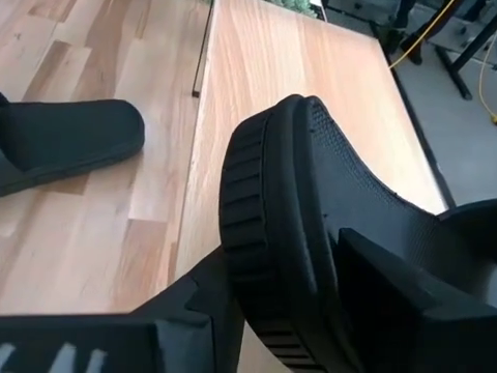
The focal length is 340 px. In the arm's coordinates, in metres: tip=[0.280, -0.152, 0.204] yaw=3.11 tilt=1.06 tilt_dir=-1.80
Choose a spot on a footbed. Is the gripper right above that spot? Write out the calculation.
Footbed: pixel (362, 197)
Where the gripper would land: (187, 368)
Offset right in the image ≈ 0.030 m
Offset up in the image ≈ 0.027 m
Image right, in the arm's axes = (cos(yaw), sin(yaw)) = (cos(3.11), sin(3.11)) = (-1.000, 0.032)
Image up, in the arm's axes = (-sin(yaw), cos(yaw)) = (-0.032, -1.000)
Move = offset right × image right + offset up × image up = 0.030 × (-1.000, 0.032) + 0.027 × (-0.032, -1.000) = (-0.031, -0.026) m
Goal = tip + move = (0.280, -0.152) + (-0.031, -0.026) = (0.249, -0.178) m
Length of the move = √((-0.031)² + (-0.026)²) = 0.040 m
Lined up (within 0.02 m)? 0.040 ≥ 0.02, so no
